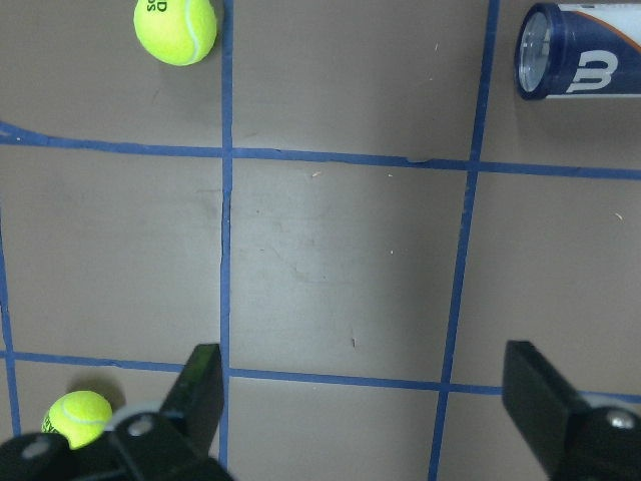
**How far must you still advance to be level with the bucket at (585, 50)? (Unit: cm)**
23.7cm

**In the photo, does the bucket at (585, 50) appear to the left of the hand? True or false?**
false

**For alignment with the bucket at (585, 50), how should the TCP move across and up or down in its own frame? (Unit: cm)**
18.1cm right, 13.9cm up

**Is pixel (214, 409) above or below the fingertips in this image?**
below

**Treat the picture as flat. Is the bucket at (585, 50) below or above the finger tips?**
above

